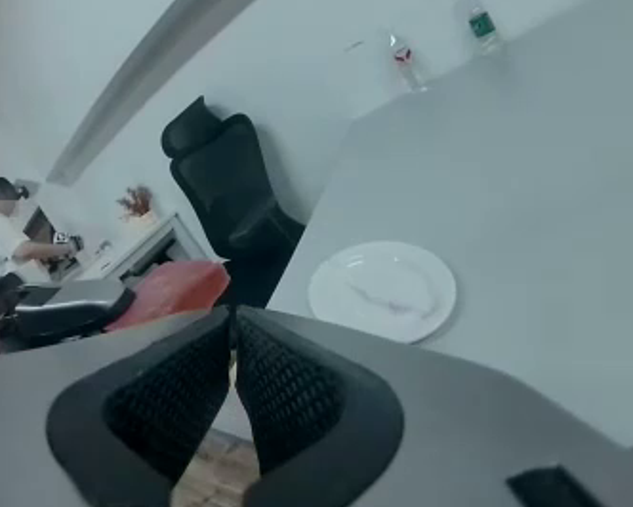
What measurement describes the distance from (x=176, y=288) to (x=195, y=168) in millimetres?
1198

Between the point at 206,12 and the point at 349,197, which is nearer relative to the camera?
the point at 349,197

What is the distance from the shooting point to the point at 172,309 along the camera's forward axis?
133 mm

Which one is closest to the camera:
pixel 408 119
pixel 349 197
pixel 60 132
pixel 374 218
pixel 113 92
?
pixel 374 218

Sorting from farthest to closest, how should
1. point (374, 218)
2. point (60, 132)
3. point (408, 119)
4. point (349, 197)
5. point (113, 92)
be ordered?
point (60, 132) → point (113, 92) → point (408, 119) → point (349, 197) → point (374, 218)

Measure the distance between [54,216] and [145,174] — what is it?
1484 millimetres

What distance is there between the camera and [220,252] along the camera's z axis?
1.347 m

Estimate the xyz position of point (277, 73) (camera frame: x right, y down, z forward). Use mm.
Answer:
(-118, -653, 915)

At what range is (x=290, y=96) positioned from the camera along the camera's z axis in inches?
38.16

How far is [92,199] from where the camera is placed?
168.5 cm

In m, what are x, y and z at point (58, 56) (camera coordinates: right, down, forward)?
(-1.287, -0.951, 0.839)

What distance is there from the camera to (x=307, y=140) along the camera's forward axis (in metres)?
1.080

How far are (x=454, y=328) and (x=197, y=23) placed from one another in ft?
4.017

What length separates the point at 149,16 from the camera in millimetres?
689

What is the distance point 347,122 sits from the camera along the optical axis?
1.003m

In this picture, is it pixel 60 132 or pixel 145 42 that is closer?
pixel 145 42

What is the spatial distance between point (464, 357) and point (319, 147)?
1.004 meters

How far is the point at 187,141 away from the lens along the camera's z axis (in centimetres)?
107.4

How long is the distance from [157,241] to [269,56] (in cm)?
110.0

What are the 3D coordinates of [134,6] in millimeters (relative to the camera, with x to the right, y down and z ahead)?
(-648, -909, 667)

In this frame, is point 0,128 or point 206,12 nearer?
point 206,12

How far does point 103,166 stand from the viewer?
56.43 inches

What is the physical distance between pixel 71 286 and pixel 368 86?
1.021 meters
